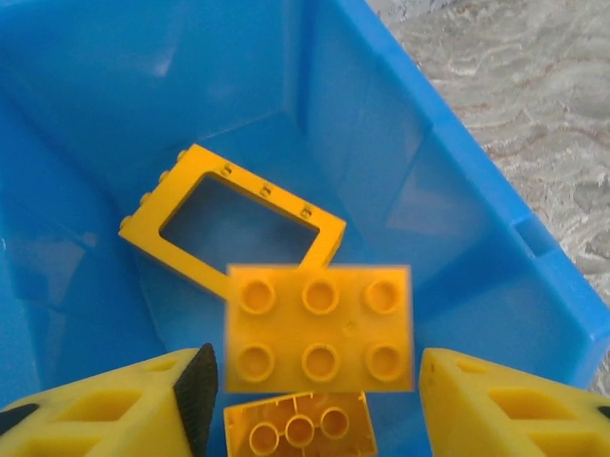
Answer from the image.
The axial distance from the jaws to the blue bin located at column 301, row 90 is 16.6 cm.
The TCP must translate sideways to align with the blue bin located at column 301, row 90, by 0.8 cm to the left.
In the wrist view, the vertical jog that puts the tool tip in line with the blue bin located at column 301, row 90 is 5.0 cm up.
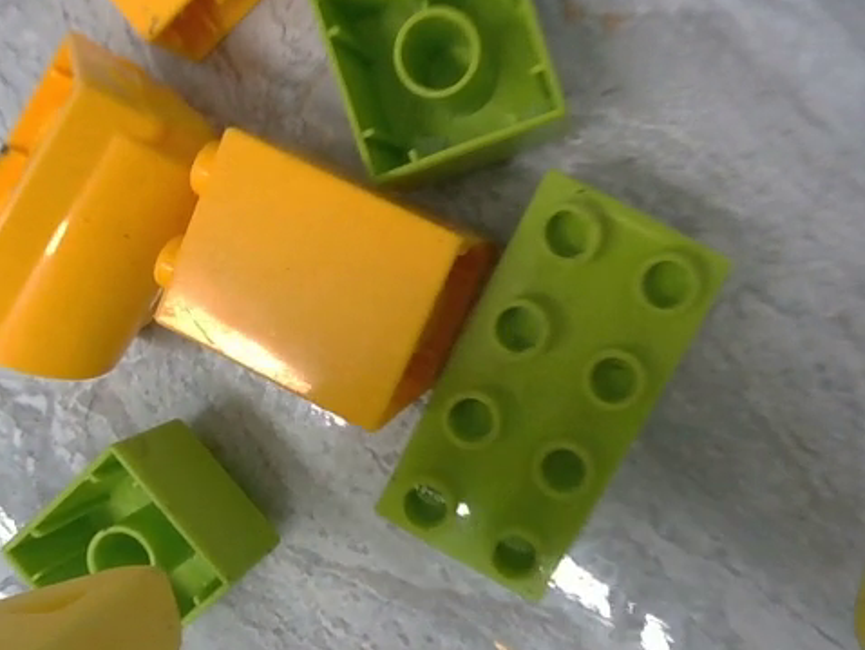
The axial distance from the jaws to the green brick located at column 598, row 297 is 3.0 cm.
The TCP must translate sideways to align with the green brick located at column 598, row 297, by 1.3 cm to the right.
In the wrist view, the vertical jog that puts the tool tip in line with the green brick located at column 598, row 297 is 3.0 cm up.
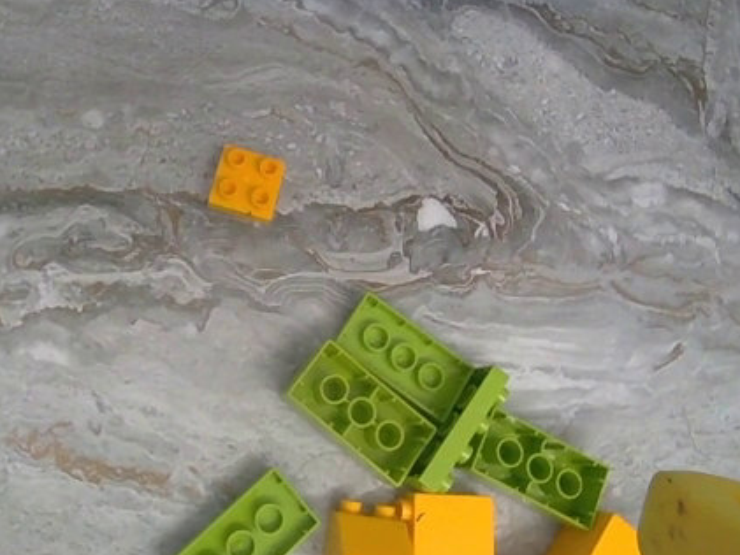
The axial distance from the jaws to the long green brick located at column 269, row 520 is 15.1 cm.
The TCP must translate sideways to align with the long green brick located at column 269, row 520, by 1.1 cm to the left.
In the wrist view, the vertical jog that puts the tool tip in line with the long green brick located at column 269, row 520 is 16.4 cm down.
